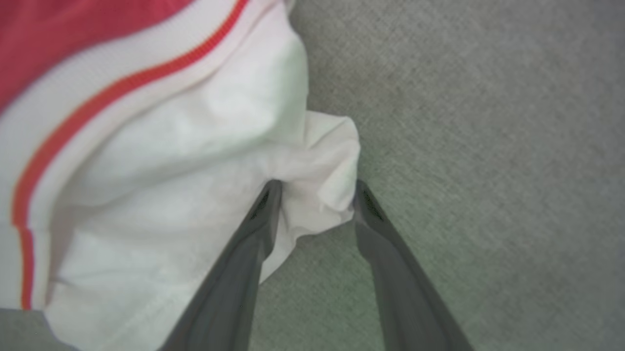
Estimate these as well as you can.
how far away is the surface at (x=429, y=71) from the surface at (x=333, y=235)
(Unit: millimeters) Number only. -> 76
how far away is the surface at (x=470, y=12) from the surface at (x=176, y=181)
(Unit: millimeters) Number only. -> 131
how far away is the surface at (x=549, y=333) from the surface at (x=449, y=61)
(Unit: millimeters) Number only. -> 140
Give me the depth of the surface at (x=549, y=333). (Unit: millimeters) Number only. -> 109
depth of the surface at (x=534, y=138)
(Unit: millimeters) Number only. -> 96
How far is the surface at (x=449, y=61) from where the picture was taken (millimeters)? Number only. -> 91
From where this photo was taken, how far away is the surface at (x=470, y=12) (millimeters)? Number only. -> 90
